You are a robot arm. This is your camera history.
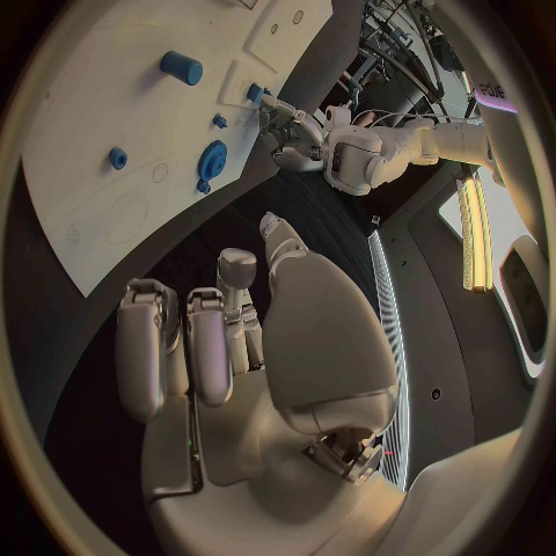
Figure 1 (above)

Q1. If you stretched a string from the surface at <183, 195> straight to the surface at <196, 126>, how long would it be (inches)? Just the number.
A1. 4

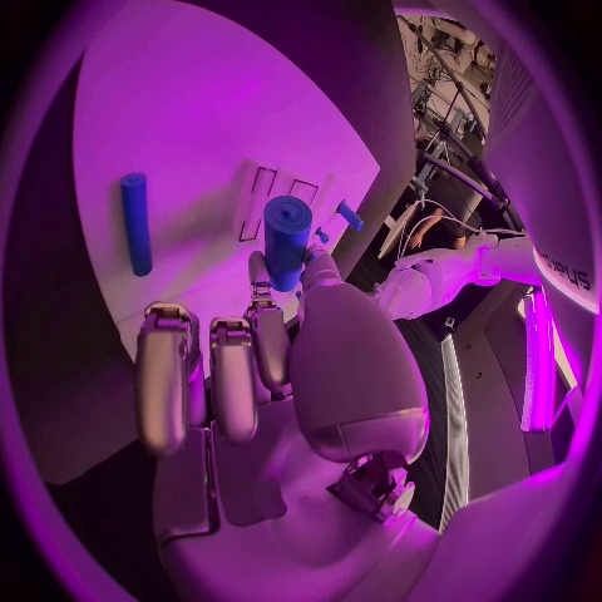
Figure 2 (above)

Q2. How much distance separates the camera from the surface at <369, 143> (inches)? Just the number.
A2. 8

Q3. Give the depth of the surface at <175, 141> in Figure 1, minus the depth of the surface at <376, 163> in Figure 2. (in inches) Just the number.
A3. -4

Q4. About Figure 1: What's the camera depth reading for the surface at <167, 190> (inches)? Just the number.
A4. 7

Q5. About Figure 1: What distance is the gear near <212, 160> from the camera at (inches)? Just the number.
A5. 8

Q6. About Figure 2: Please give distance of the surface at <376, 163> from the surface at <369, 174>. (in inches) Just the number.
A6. 1

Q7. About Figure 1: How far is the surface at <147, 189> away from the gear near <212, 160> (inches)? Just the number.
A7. 4

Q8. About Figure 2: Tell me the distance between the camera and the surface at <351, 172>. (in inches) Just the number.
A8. 8

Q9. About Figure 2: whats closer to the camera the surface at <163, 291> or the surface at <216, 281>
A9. surface at <163, 291>

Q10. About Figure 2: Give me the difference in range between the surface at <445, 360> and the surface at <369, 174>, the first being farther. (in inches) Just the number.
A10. 80

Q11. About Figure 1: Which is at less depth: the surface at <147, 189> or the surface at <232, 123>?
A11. surface at <147, 189>

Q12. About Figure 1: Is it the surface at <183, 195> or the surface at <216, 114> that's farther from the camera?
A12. surface at <183, 195>

